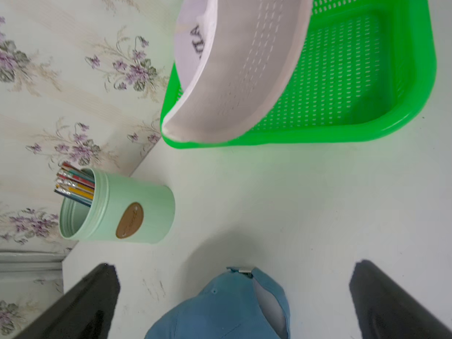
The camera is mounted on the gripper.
[request] Looking at a transparency of this image from the side where it reads correctly, is the green perforated basket at (360, 85) to the left or right?
[reply] right
[request] Suppose the planner flips the frame vertically. Which side, right or left, holds the green perforated basket at (360, 85)?
[reply] right
